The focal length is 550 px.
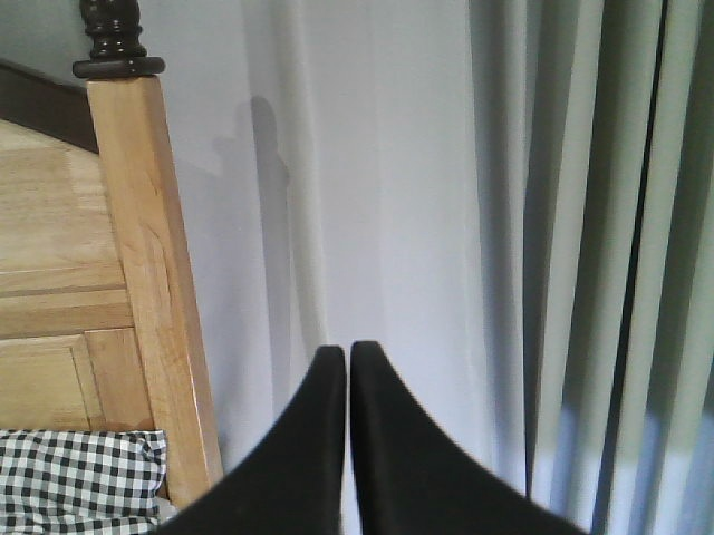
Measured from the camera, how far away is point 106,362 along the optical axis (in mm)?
704

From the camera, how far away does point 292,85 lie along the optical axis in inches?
27.94

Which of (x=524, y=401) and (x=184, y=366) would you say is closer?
(x=184, y=366)

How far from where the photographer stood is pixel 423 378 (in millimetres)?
811

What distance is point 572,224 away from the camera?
2.790 feet

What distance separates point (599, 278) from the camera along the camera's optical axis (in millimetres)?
893

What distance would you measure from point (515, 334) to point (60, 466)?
2.189ft

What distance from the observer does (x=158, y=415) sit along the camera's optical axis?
71.5 centimetres

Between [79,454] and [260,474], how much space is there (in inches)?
29.42

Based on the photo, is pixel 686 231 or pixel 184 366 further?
pixel 686 231

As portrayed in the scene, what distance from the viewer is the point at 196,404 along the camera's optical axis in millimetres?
713

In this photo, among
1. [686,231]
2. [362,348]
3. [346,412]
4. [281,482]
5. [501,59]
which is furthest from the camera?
[686,231]

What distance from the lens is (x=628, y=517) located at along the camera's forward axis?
101.3 centimetres

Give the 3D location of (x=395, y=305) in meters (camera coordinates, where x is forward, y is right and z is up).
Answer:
(0.796, 0.071, -0.089)

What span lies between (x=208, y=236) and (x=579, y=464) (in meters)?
0.765

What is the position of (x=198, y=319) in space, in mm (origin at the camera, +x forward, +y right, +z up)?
(728, -195, -99)

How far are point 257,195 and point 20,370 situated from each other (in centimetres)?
37.6

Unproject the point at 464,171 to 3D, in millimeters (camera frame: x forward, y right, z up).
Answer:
(744, 158, 98)

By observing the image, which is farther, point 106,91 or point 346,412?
point 106,91

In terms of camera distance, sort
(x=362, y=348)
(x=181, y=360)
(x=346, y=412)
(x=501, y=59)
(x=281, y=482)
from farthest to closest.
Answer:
(x=501, y=59)
(x=181, y=360)
(x=362, y=348)
(x=346, y=412)
(x=281, y=482)

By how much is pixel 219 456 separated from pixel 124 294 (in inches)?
10.96

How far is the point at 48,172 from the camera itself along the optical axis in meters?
0.632

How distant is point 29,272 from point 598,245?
813mm
